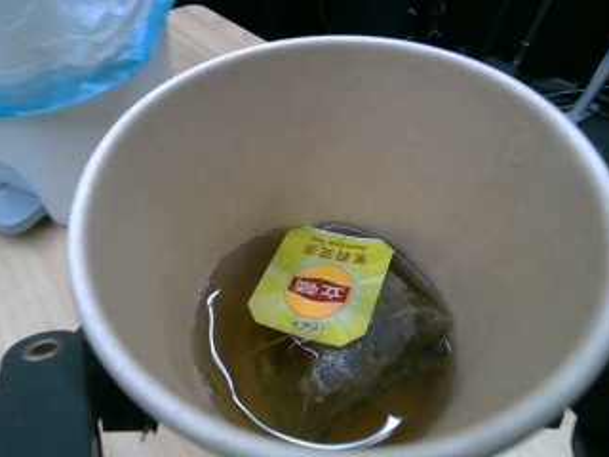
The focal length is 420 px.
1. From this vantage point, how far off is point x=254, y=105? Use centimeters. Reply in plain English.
10.2 cm.
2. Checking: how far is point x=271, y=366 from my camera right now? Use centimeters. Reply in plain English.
Around 10.4 cm.
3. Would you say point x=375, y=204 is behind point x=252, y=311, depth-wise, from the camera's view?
yes
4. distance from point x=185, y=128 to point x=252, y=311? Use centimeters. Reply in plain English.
Around 5.5 cm, point to point.
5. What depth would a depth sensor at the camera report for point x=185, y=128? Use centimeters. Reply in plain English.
Depth: 9.2 cm.
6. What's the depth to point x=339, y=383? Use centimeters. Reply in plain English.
Roughly 9.8 cm.
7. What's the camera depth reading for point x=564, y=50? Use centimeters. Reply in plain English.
Close to 189.9 cm.
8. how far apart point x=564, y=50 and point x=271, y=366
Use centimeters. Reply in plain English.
About 228.9 cm, straight-line.
